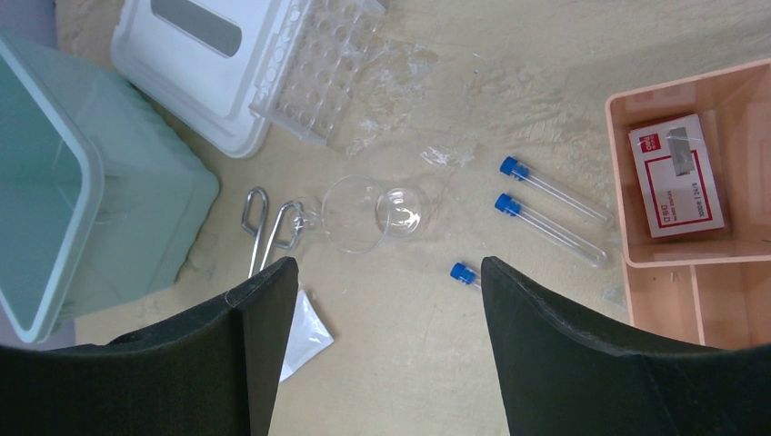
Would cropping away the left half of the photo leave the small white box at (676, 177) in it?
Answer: yes
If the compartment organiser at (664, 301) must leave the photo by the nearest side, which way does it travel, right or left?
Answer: right
